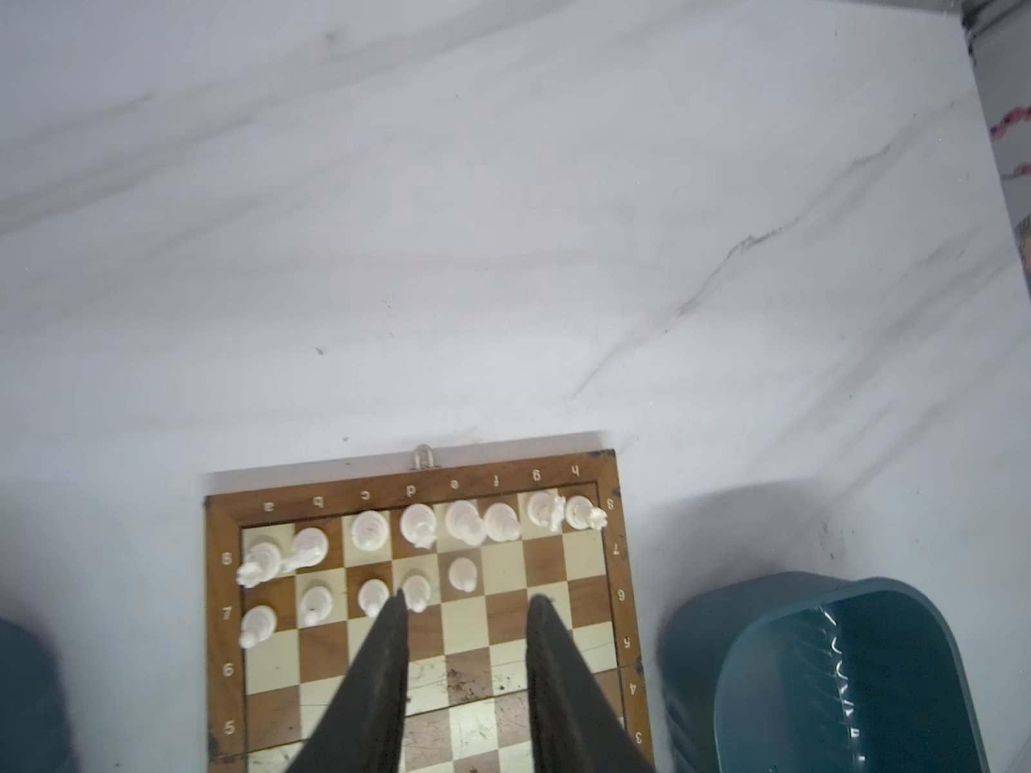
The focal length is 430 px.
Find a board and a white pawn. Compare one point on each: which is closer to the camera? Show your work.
Board: pixel (274, 683), depth ≈ 22.3 cm
White pawn: pixel (463, 522), depth ≈ 24.5 cm
Compare the depths: 22.3 < 24.5
Closer to the camera: board
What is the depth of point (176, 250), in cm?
25.9
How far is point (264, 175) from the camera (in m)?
0.28
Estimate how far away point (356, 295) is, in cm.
27.5
